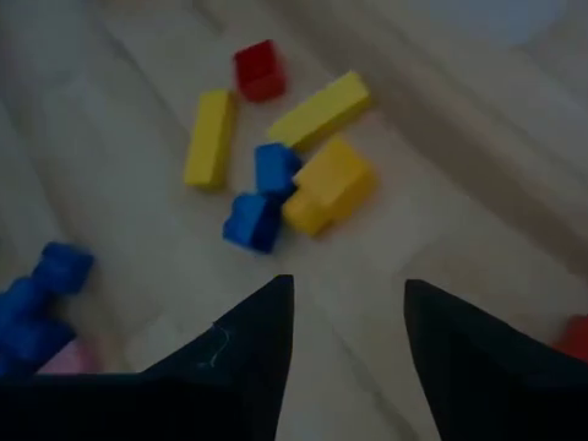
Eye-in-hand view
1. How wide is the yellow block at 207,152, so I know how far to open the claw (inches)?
1.1 inches.
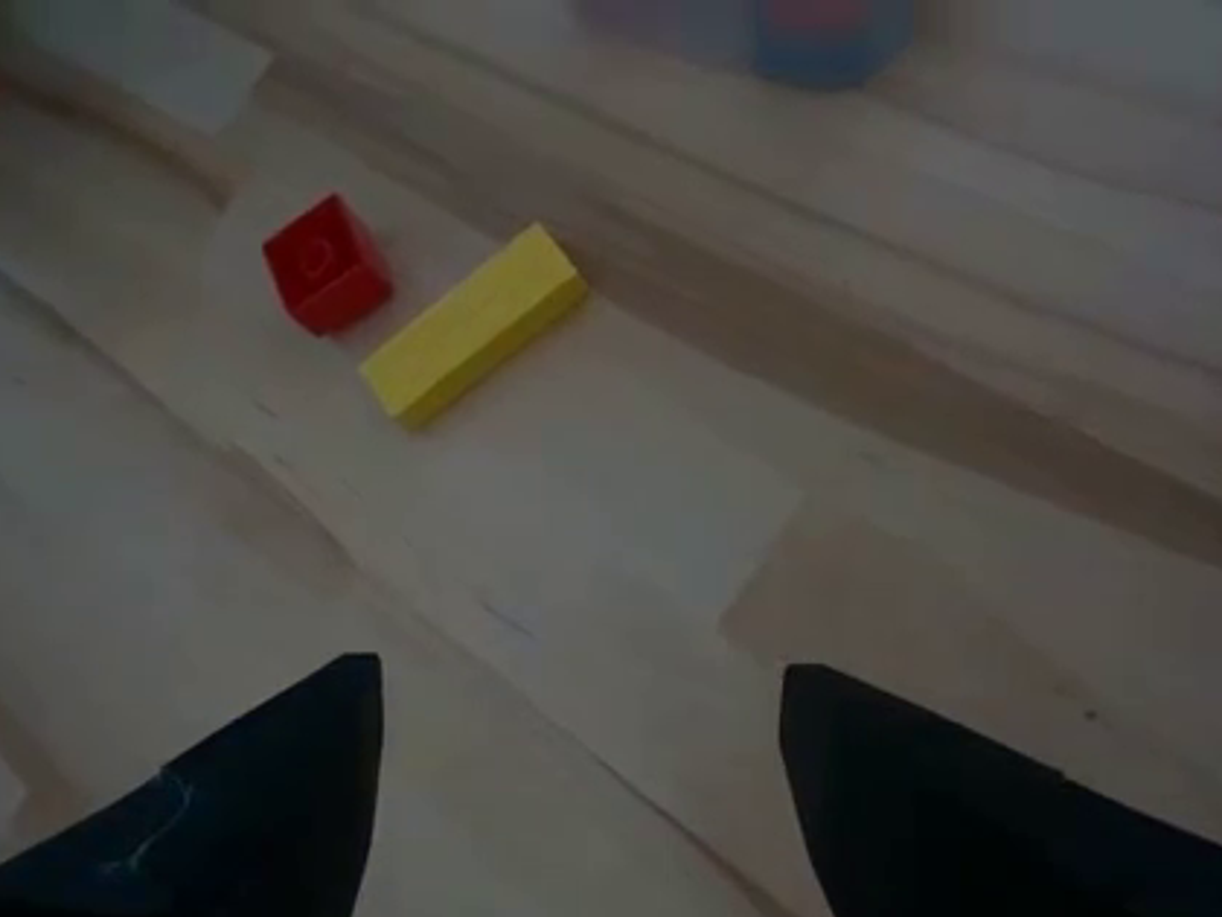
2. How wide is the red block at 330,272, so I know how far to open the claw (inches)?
1.4 inches.
